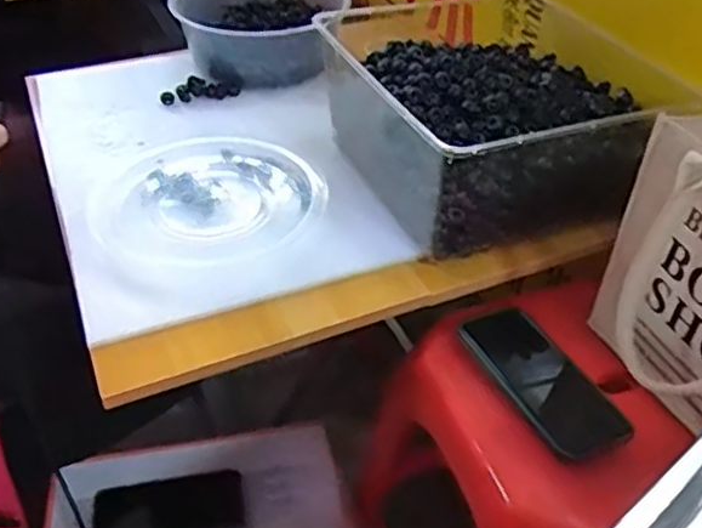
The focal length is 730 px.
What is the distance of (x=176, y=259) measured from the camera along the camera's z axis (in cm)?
71.3

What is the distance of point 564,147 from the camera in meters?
0.654

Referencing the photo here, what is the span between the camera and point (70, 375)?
0.844m

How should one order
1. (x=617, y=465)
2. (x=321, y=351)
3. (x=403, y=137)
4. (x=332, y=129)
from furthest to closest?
(x=321, y=351)
(x=332, y=129)
(x=403, y=137)
(x=617, y=465)

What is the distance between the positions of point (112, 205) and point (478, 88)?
402 millimetres

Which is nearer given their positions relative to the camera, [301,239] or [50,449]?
[301,239]

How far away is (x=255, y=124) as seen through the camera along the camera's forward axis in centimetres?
87.4

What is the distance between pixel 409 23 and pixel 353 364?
51.7cm

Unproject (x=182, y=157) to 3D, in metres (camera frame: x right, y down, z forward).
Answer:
(-0.191, -0.121, 0.825)

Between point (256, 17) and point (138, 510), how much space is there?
2.204 feet

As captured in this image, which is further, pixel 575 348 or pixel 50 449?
pixel 50 449

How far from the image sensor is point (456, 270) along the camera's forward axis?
2.276 ft

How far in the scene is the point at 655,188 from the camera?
0.582m

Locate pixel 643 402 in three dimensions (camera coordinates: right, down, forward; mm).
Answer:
(246, 116, 618)

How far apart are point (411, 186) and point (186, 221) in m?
0.231

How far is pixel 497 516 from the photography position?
0.601 metres

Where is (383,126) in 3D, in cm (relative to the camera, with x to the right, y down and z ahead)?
(3.5, -14.6, 77.2)

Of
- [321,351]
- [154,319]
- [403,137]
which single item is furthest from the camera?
[321,351]

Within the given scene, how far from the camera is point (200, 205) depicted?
2.458 ft

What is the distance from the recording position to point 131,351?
627mm

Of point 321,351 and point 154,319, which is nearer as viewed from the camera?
point 154,319

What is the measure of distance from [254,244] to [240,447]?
1.030ft

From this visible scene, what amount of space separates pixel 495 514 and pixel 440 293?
0.199m
